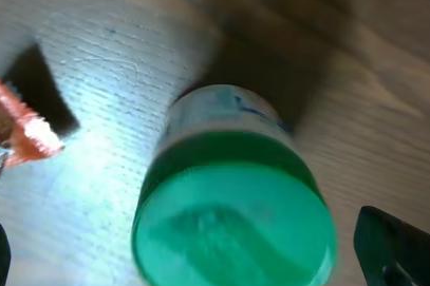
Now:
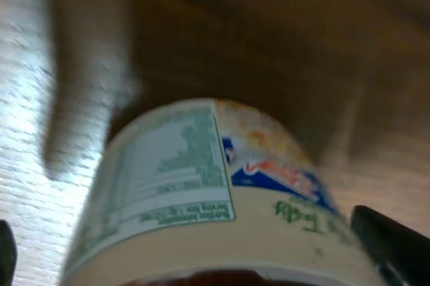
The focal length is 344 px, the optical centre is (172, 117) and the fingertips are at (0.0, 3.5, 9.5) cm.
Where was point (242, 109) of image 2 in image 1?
[247, 90]
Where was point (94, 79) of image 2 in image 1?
[176, 73]
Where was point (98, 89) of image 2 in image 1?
[178, 78]
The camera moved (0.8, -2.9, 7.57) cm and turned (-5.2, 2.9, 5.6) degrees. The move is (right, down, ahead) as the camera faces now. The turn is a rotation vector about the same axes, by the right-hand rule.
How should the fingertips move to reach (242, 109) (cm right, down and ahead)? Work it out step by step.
Match in image 1: (247, 90)
Lens distortion: small
Without the rotation = (247, 90) rotated by (5.2, -2.9, -5.6) degrees = (225, 52)
Disparity in y = 52 - 109 = -57 px
Pixels from centre = 52 - 117 = -65 px
Depth = (focal length × move down - pixels from centre × move ahead) / disparity = (344 × (-2.9) - (-65) × 7.57) / (-57) = (-997.6 - (-492.05)) / (-57) = -505.55 / (-57) = 8.9 cm
Right of the camera = (x - centre x) × depth / focal length = (242 - 172) × 8.9 / 344 = 1.8 cm
Down from the camera = (y - centre y) × depth / focal length = (109 - 117) × 8.9 / 344 = -0.2 cm
Offset = (right, down, depth) - fingertips = (1.8, -0.2, 8.9) - (0.0, 3.5, 9.5) = (1.8, -3.7, -0.6) cm
Between the fingers? no
